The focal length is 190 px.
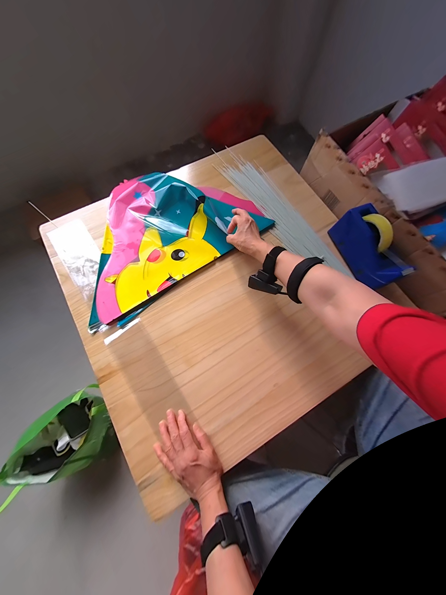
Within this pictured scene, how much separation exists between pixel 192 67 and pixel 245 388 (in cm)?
158.4

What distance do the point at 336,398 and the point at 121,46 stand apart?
2.02 metres

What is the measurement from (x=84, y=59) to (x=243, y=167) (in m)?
1.16

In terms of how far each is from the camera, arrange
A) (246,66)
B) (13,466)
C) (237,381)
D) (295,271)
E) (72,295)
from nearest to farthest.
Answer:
(295,271), (237,381), (72,295), (13,466), (246,66)

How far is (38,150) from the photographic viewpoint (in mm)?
1078

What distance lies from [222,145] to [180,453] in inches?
65.81

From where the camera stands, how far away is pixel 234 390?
43.9 cm

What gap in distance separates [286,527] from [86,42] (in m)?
1.95

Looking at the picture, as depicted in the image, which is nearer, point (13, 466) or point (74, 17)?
point (13, 466)

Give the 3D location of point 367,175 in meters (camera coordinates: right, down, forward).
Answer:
(0.371, -0.312, 0.484)

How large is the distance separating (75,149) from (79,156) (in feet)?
0.12

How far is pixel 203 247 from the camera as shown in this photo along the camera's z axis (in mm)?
520

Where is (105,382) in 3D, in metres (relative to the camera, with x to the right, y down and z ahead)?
(-0.268, 0.193, 0.429)

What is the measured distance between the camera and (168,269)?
50.1 centimetres

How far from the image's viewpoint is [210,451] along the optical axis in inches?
14.94

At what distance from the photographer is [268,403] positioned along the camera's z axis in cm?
43.5

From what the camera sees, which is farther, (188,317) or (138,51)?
(138,51)

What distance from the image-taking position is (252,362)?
1.486 ft

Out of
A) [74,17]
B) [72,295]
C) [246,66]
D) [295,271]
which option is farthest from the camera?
[246,66]

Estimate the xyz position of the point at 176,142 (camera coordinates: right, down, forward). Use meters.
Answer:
(-0.327, -1.084, 1.323)

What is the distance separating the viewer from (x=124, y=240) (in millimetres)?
525

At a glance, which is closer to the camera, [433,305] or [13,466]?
[433,305]

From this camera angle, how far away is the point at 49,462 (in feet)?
2.36
